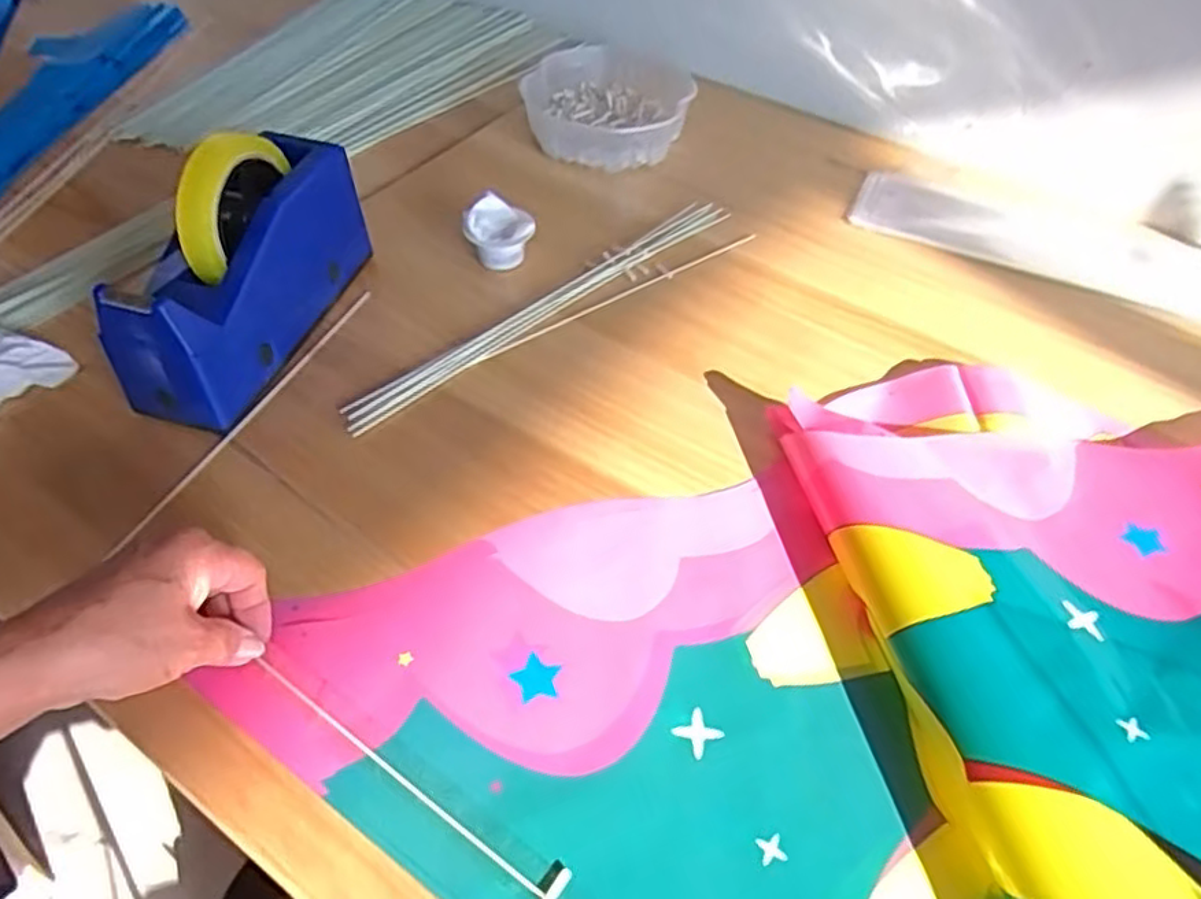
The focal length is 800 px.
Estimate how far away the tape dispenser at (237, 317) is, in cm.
51.7
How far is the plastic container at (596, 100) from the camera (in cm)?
75.0
